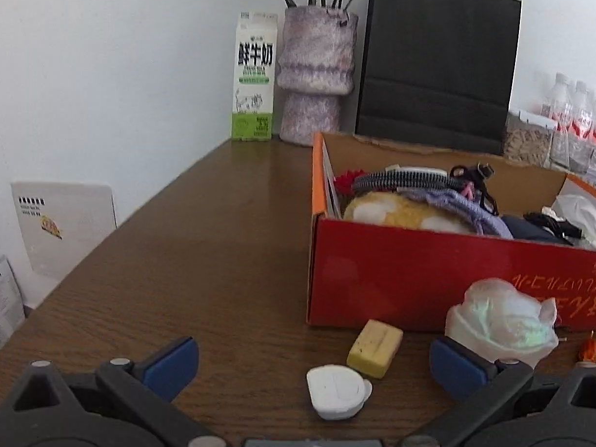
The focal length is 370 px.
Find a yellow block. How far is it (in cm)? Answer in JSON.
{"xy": [373, 351], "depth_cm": 18.5}
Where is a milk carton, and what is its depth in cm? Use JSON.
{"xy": [257, 29], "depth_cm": 53.3}
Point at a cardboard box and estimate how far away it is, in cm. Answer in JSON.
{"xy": [403, 278], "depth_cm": 19.1}
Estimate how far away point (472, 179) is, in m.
0.232
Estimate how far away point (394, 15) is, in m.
0.495
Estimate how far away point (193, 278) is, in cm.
24.9
